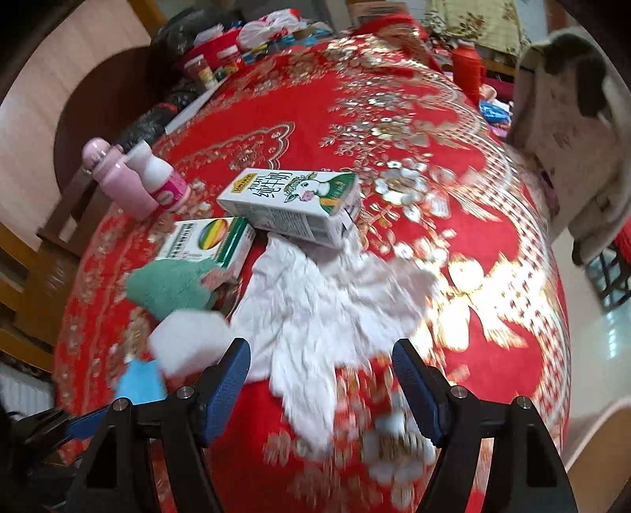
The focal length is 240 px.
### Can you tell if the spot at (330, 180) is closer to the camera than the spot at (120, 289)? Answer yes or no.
yes

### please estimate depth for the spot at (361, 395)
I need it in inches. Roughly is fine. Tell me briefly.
Depth: 5 inches.

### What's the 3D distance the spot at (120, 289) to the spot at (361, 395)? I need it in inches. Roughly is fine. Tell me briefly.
About 13 inches.

